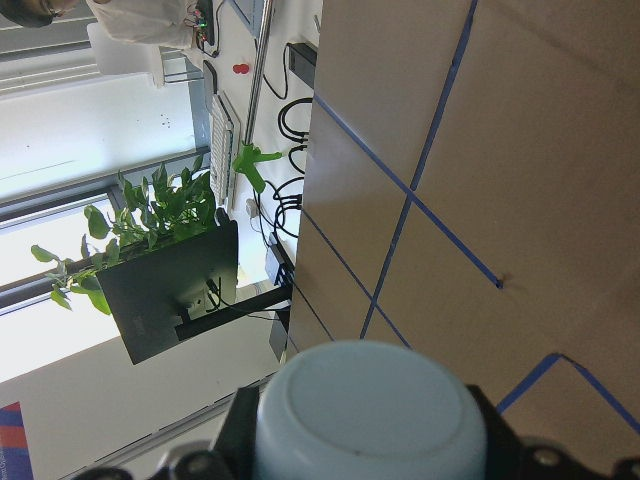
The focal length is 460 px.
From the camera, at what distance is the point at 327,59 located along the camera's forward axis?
2.095 ft

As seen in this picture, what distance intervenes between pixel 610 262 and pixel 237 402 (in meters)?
0.358

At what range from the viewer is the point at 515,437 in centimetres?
11.9

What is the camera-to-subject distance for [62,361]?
2.469 metres

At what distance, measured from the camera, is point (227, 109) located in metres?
1.219

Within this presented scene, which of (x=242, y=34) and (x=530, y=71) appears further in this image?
(x=242, y=34)

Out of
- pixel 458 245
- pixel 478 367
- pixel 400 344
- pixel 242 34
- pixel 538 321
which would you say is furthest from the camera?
pixel 242 34

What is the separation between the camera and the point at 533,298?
1.530ft

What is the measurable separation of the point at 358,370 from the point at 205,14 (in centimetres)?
120.3

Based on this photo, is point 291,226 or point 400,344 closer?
point 400,344

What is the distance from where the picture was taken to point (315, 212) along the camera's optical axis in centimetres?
84.0

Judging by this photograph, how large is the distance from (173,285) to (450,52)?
33.75 inches

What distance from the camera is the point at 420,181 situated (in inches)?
21.88

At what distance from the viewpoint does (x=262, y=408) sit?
0.394 ft

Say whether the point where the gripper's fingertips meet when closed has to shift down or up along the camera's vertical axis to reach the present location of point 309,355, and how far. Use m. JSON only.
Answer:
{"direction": "up", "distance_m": 0.026}

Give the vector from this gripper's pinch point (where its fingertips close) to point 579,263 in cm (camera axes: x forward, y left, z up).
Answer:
(24.7, -21.3, 3.7)

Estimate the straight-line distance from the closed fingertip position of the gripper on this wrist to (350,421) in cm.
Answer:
4.9

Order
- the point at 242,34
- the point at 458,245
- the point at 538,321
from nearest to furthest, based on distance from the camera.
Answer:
the point at 538,321, the point at 458,245, the point at 242,34

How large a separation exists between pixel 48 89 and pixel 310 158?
10.102 feet

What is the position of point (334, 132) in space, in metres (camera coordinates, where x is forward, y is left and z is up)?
(0.689, -0.013, 0.156)

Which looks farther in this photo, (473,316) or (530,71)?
(473,316)

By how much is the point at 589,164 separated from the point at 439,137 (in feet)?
0.551

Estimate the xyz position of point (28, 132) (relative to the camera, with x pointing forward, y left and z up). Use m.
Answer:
(3.204, 2.068, 0.729)

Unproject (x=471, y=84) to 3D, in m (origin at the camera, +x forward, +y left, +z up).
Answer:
(0.442, -0.140, 0.146)

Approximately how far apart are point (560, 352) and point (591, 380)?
1.41 inches

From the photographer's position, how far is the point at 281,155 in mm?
1057

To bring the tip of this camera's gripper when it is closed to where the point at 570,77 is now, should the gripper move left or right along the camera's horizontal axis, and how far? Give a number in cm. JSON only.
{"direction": "right", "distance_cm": 17.9}
